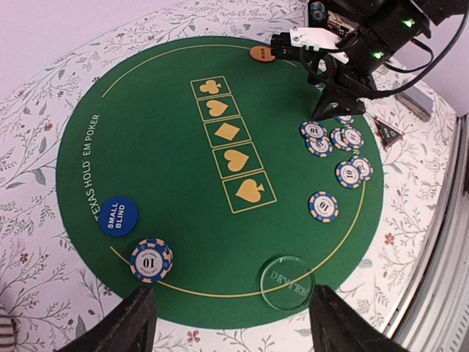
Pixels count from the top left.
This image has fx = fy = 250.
[request] Where in 3D space is the blue button, relative to the camera? Use the camera axes x right, y down, z forward and give the answer in mm.
[reply] (-129, 50, 261)
[request] Write the position of the chip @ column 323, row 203 relative to the camera as x, y, z, in mm, using the axes x right, y down, z forward.
[reply] (114, 38, 295)
